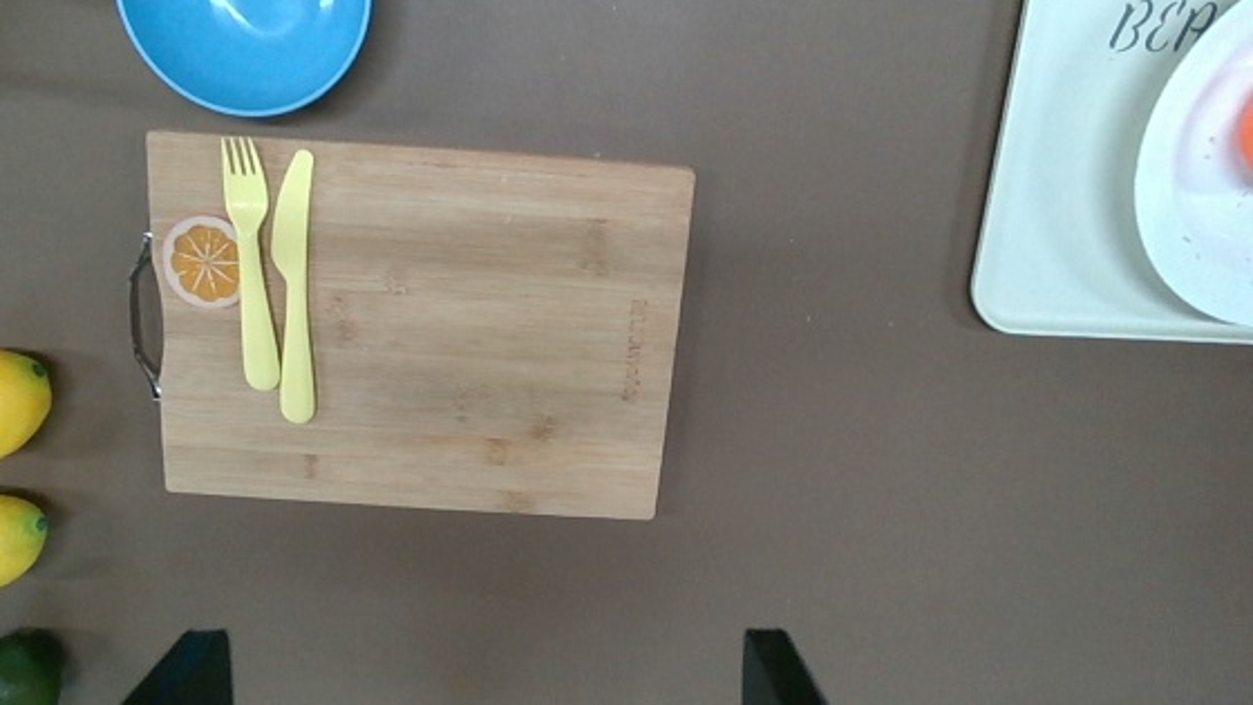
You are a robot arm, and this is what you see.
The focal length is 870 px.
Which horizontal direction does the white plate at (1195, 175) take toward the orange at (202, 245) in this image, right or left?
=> left
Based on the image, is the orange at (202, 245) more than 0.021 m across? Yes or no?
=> Yes.
